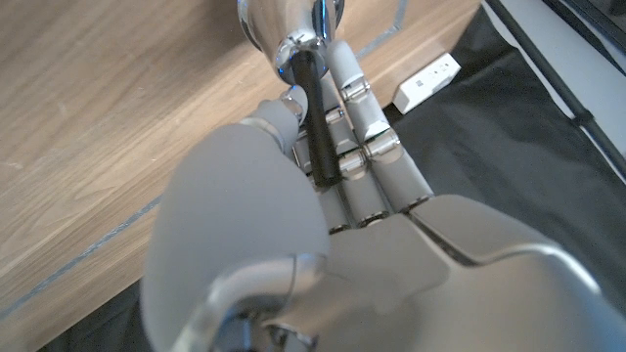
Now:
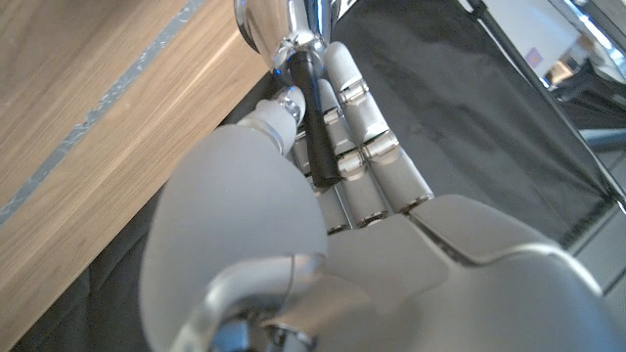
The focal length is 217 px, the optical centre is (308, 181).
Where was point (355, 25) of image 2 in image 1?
[437, 111]
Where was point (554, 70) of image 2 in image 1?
out of view
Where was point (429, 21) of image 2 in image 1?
[521, 120]
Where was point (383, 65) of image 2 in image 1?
[463, 153]
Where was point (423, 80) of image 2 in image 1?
[506, 178]
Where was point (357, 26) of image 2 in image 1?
[439, 112]
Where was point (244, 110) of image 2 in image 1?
hidden
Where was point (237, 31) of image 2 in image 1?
hidden
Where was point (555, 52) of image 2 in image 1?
out of view
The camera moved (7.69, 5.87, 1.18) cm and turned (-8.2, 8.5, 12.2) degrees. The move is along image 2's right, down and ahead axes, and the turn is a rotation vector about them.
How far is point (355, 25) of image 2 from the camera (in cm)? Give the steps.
In image 1: (437, 111)
Lens distortion: small, but non-square pixels can throw off triangulation
Depth by eye ≈ 54.8 cm
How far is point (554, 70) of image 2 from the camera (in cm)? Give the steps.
In image 1: out of view, so can't triangulate
Depth by eye ≈ 119.4 cm
